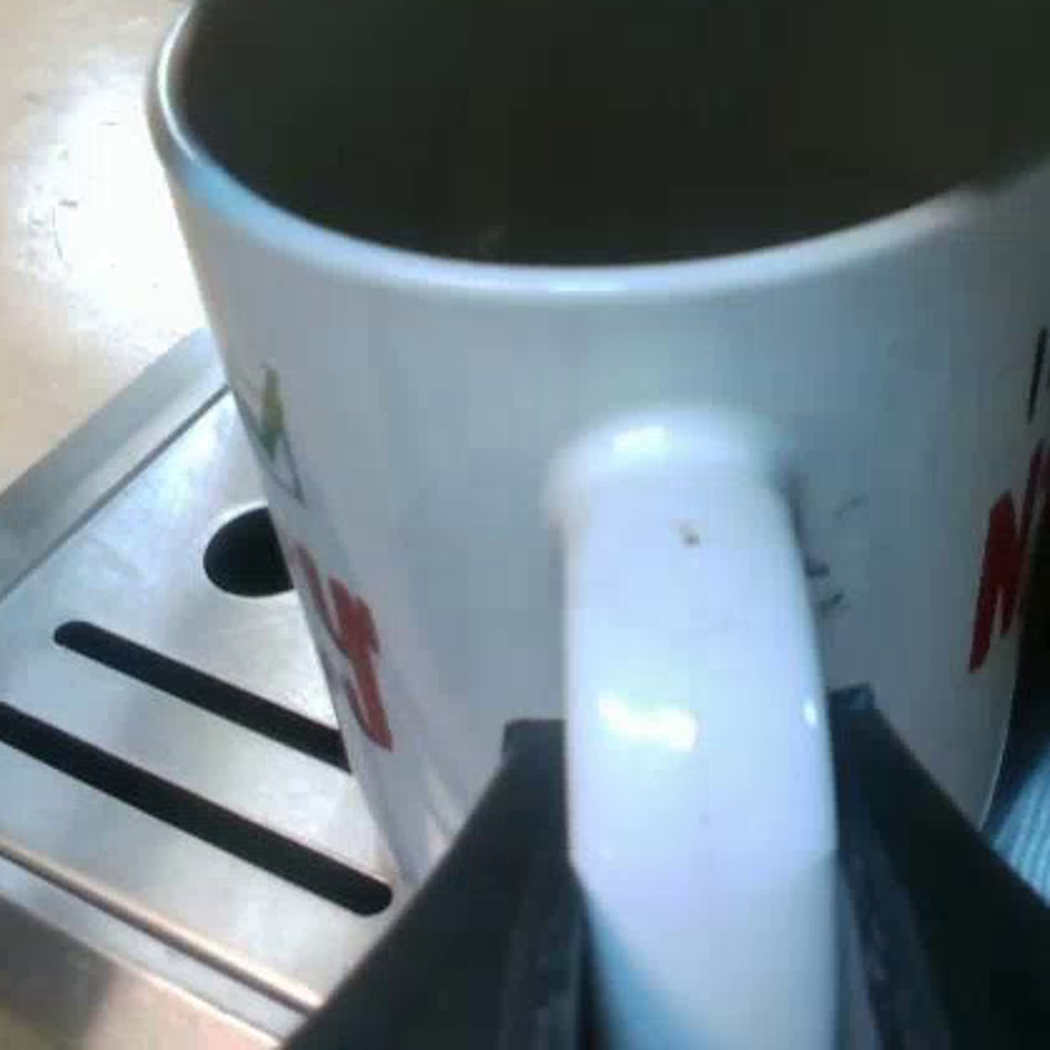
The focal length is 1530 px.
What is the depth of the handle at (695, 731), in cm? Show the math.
True span ≈ 1.6 cm
Endpoints: (563, 737), (829, 725)
Span in pixels = √((829 - 563)² + (737 - 725)²) = 266 px
Distance = focal length × true span / span in pixels = 1530 × 1.6 / 266 = 9.2 cm
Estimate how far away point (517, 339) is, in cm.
11.4
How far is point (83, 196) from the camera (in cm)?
38.9
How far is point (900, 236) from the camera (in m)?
0.117
